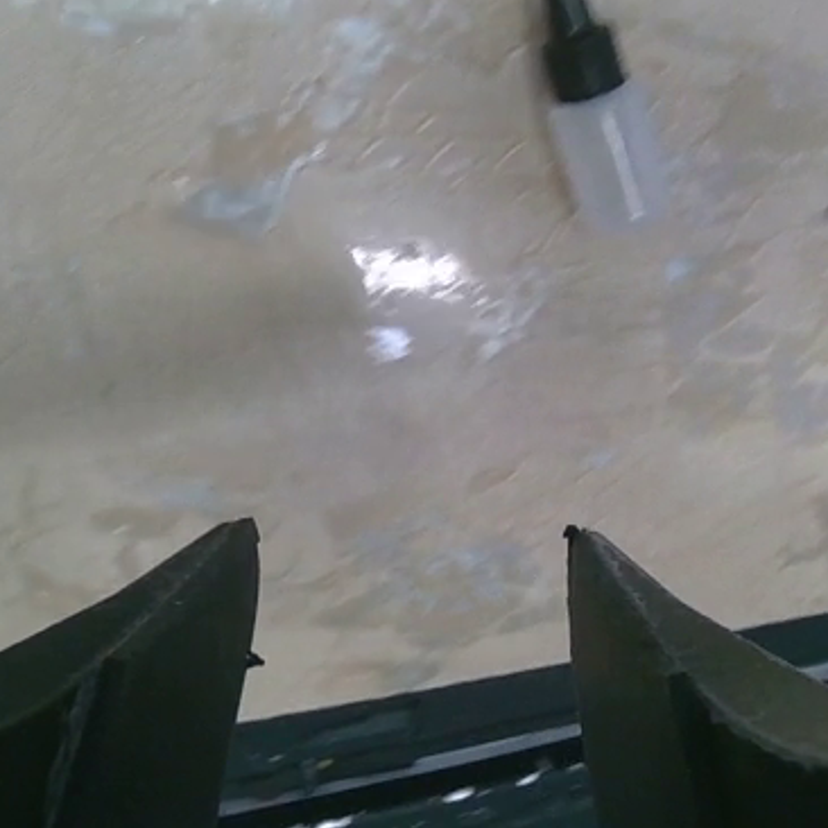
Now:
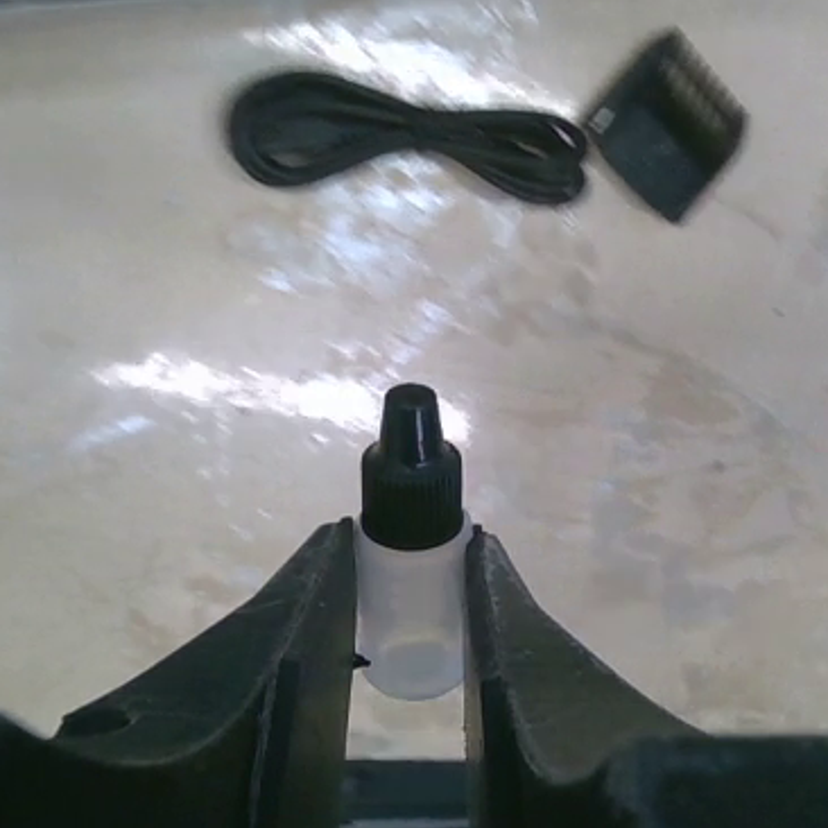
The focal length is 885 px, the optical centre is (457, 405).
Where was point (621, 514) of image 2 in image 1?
[702, 306]
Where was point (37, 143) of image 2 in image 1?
out of view
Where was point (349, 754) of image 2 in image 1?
[388, 691]
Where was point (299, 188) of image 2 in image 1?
out of view
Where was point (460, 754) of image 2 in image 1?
[535, 662]
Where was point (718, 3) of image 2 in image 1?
out of view
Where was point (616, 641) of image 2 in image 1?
[719, 480]
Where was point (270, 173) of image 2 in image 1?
out of view
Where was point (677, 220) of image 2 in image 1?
out of view
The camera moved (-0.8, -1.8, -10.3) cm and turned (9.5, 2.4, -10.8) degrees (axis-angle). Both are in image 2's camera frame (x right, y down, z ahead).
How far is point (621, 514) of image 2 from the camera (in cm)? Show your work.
Match in image 1: (702, 306)
Lens distortion: small
Corrected for the turn = (702, 306) rotated by (-9.5, -2.4, 10.8) degrees = (663, 496)
Parallax in x = 663 − 621 = 42 px
Pixels from centre = 663 − 457 = 206 px
Depth = (focal length × move right − pixels from centre × move ahead) ÷ parallax = (885 × (-0.8) − 206 × (-10.3)) ÷ 42 = (-708 − (-2121.8)) ÷ 42 = 1413.8 ÷ 42 = 33.7 cm
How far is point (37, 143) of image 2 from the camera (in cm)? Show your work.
Match in image 1: out of view, so can't triangulate
Estimated depth ≈ 24.4 cm
